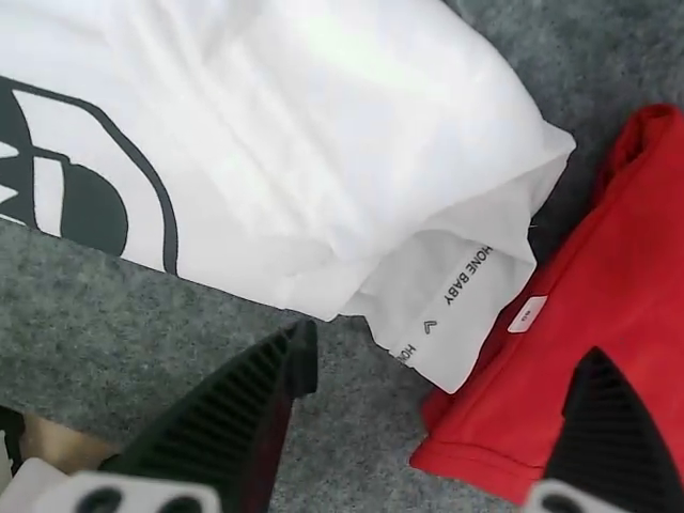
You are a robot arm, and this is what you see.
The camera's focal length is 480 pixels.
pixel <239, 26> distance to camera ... 6.1 inches.
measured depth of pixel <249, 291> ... 7.3 inches.
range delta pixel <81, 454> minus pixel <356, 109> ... 2.0 inches.
